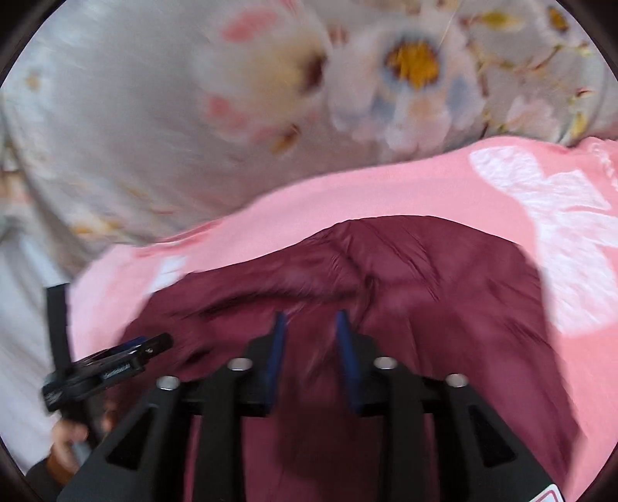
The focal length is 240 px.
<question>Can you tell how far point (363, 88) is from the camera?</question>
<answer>~22.5 centimeters</answer>
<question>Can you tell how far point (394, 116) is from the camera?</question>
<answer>~25.5 centimeters</answer>
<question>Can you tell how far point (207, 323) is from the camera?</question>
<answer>~24.2 centimeters</answer>
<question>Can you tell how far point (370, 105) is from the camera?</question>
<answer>~24.4 centimeters</answer>
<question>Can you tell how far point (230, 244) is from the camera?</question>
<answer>~32.5 centimeters</answer>
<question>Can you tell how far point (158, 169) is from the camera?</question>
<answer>~29.9 centimeters</answer>
